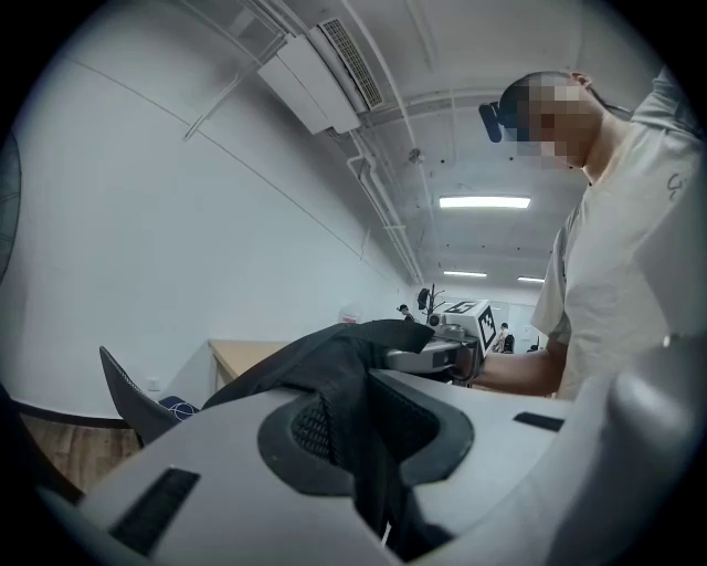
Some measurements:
camera-nearest of the spot at column 441, row 222 and the spot at column 431, row 348:
The spot at column 431, row 348
depth at the spot at column 399, row 289:
5.0 m
the spot at column 481, row 264 camera depth:
5.0 m
farther one between the spot at column 467, row 252 and the spot at column 377, row 170:
The spot at column 467, row 252
Euclidean distance the spot at column 467, row 252 to the spot at column 431, row 348:
5.8 m
